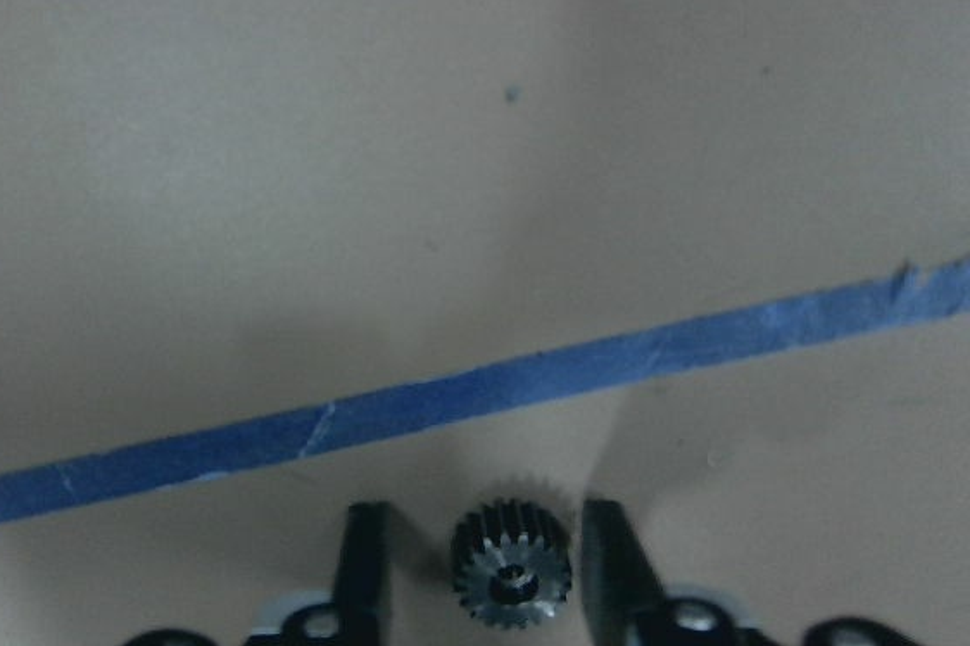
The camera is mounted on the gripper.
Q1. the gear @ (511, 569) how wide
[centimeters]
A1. Roughly 2.1 centimeters.

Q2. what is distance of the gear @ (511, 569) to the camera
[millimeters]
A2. Roughly 151 millimeters.

